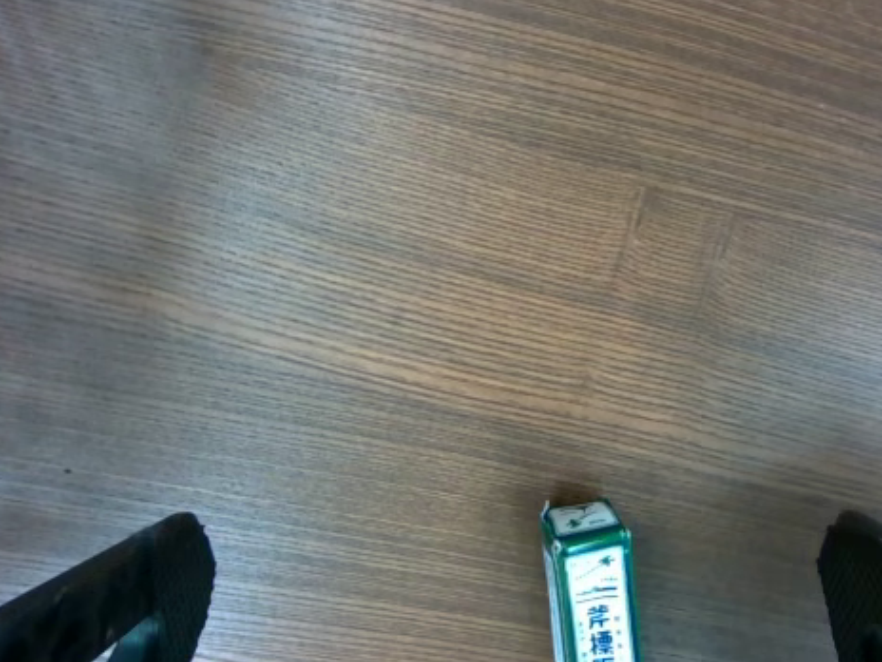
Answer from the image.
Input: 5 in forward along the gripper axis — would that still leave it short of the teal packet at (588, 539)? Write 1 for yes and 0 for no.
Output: 0
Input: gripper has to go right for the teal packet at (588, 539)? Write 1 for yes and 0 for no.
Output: 1
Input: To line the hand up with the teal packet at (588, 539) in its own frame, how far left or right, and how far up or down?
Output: right 1.0 in, down 3.7 in
